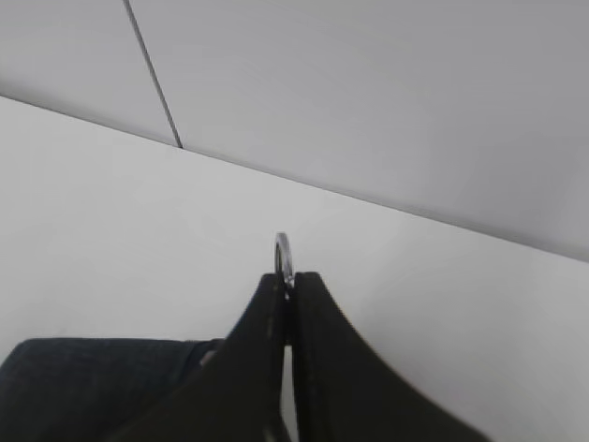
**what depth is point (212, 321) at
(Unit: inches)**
12.2 in.

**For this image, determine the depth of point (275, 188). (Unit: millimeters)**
Maybe 378 mm.

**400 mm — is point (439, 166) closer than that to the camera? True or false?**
True.

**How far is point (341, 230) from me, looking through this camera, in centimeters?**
Somewhere near 34.1 cm.

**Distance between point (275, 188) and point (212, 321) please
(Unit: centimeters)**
Somewhere around 12.2 cm.

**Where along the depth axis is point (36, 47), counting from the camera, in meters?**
Estimated at 0.423 m.

